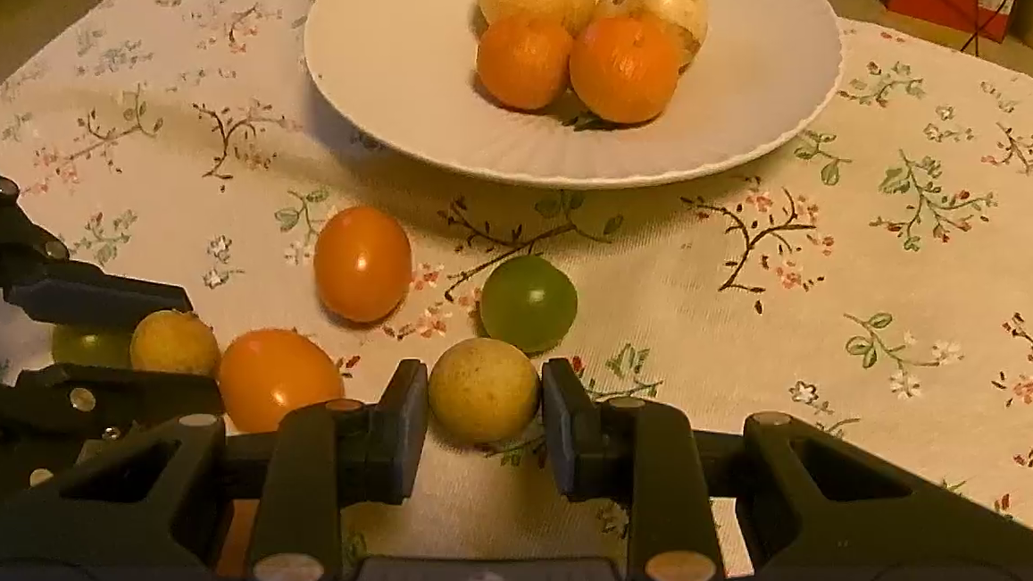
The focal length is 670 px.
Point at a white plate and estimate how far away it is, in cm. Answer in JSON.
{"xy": [391, 41], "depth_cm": 26.2}
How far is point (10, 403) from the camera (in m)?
0.112
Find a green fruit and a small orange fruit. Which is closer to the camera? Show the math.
Green fruit: pixel (530, 299), depth ≈ 18.0 cm
Small orange fruit: pixel (624, 57), depth ≈ 21.5 cm
Depths: 18.0 < 21.5
Closer: green fruit
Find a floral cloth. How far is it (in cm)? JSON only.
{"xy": [962, 275], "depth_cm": 18.2}
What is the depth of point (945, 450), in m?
0.144
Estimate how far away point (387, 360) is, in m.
0.192
